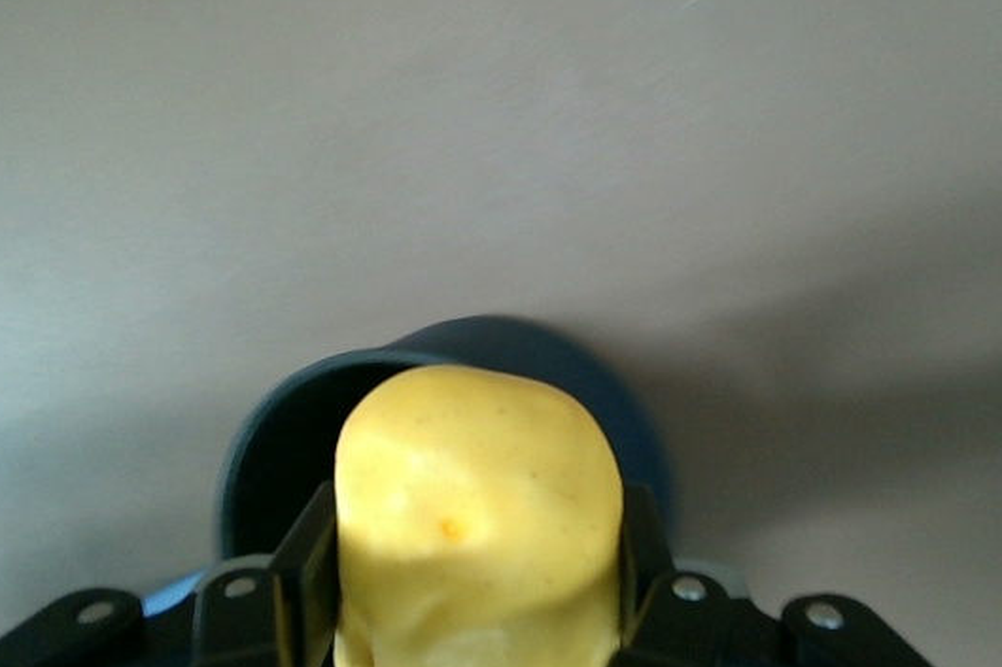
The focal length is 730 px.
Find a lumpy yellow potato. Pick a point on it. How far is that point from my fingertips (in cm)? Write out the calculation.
Where the fingertips would meet: pixel (489, 520), depth ≈ 16.4 cm
Lumpy yellow potato: pixel (477, 477), depth ≈ 12.5 cm
Ahead = object depth − fingertip depth = 12.5 − 16.4 = -3.9 cm
Right of the fingertips ≈ 0.0 cm
Down from the fingertips ≈ -2.1 cm
Straight-line distance = √(ahead² + right² + down²) = √((-3.9)² + 0.0² + (-2.1)²) = 4.4 cm
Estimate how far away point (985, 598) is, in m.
0.268
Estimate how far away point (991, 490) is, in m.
0.263
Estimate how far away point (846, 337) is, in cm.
27.4
